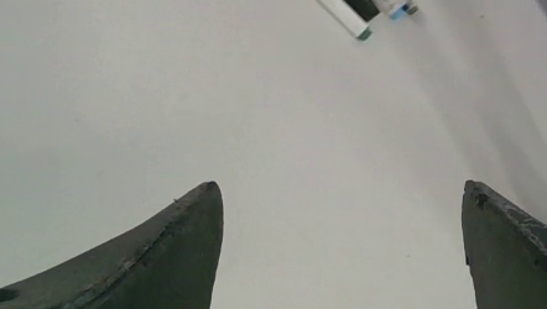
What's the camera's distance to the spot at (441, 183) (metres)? 0.405
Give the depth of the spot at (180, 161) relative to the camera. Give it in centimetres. 30.3
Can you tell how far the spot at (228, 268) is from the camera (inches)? 11.4
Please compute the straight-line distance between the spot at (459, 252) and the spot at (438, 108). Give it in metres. 0.128
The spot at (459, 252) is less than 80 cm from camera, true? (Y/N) Y
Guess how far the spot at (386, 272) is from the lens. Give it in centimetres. 34.2
